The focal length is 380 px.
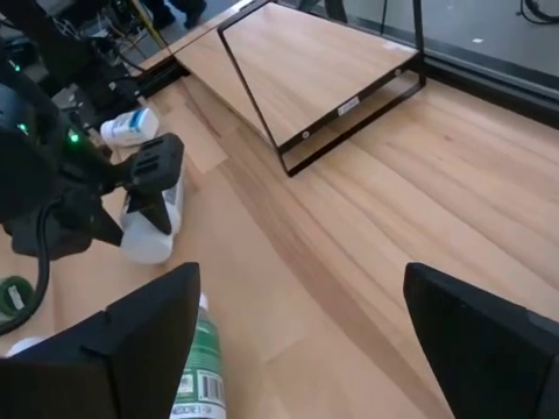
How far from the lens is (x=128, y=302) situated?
0.078 metres

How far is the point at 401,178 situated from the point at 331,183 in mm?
72

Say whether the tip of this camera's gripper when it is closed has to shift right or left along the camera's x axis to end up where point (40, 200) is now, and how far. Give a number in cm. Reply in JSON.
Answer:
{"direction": "left", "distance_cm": 15.5}

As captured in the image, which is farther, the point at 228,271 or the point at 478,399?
the point at 228,271

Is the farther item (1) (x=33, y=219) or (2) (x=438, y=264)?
(2) (x=438, y=264)

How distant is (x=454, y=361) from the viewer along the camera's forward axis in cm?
8.3

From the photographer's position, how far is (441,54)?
45.4 cm

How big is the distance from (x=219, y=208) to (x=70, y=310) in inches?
8.05

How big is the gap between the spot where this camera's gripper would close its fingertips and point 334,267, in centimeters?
23.8

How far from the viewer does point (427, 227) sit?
13.17 inches

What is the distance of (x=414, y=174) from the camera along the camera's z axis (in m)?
0.377

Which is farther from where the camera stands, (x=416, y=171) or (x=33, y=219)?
(x=416, y=171)

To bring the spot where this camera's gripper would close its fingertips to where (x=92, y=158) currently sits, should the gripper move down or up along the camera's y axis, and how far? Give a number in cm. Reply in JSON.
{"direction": "up", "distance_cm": 6.2}

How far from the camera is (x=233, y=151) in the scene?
506mm

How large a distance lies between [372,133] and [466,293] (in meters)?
0.373

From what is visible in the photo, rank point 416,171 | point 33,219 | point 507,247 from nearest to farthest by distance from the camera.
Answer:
point 33,219 → point 507,247 → point 416,171

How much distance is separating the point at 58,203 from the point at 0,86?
3.30 inches

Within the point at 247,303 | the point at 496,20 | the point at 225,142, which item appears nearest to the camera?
the point at 247,303

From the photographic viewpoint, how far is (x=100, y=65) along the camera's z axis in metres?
0.658

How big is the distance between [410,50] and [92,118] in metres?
0.550

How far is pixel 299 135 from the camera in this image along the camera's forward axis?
41.1 cm

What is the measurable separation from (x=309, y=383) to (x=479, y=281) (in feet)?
0.497

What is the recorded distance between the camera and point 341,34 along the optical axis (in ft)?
1.676

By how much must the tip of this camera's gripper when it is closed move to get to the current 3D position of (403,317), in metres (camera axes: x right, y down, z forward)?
(0.088, 0.064, 0.184)

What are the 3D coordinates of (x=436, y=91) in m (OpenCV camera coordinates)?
(0.182, -0.138, 0.442)

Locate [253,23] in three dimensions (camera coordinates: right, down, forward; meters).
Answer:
(-0.045, -0.318, 0.645)

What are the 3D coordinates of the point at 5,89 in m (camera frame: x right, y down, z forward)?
(-0.171, -0.075, 0.230)
